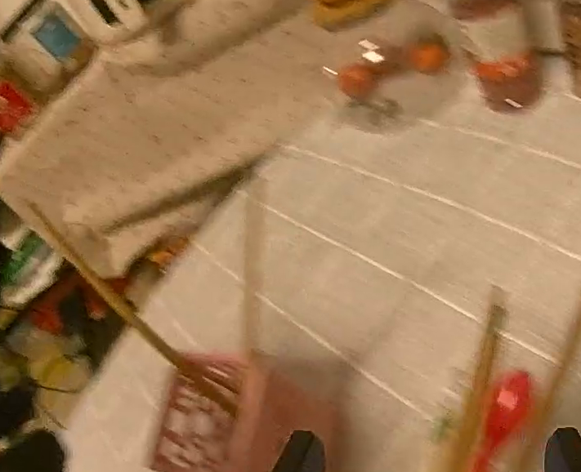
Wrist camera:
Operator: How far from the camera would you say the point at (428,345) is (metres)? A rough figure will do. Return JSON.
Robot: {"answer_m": 0.32}
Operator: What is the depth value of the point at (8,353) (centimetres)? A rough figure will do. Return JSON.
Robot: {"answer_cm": 111}
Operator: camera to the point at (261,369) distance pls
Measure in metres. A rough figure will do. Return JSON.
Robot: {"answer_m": 0.26}
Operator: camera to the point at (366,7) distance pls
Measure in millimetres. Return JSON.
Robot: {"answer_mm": 392}
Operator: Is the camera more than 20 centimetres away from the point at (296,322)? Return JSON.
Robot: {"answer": true}
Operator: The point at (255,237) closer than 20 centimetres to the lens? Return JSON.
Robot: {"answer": false}
